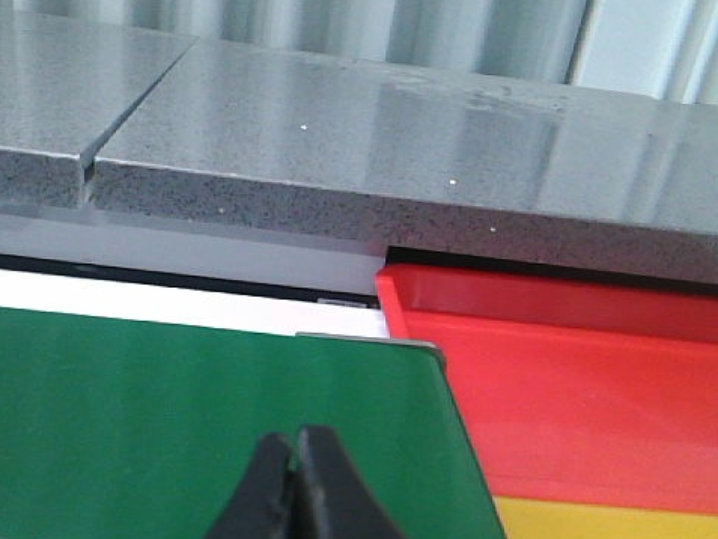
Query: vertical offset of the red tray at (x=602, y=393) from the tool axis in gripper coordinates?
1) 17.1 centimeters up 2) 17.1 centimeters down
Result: 2
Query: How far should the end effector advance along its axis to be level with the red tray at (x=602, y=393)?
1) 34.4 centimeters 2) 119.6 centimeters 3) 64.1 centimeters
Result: 1
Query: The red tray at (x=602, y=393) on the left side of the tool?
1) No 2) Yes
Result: 1
